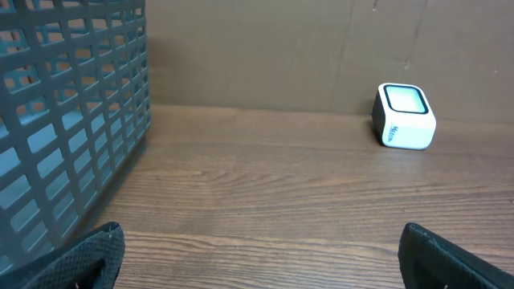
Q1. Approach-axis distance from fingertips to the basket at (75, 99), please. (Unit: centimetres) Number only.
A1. 14.9

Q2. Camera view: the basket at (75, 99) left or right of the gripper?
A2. left

